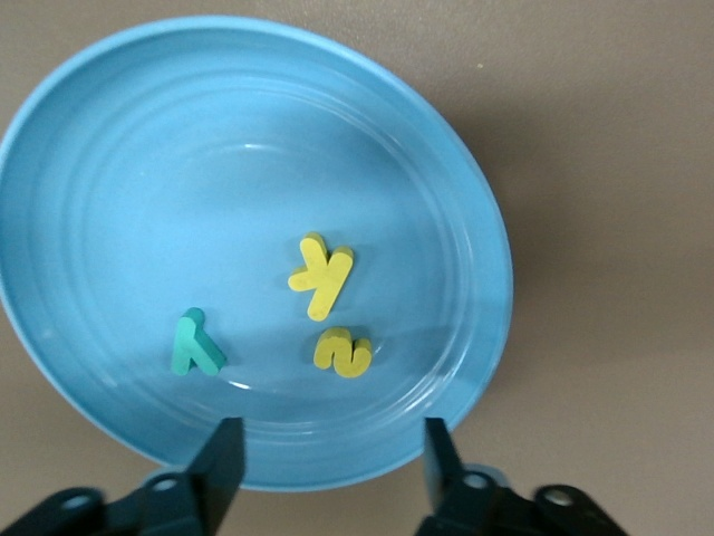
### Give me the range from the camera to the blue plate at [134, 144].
0.157 m

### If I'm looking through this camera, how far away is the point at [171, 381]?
0.200 m

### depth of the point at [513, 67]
0.150 m

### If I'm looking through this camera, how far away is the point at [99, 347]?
0.189 m

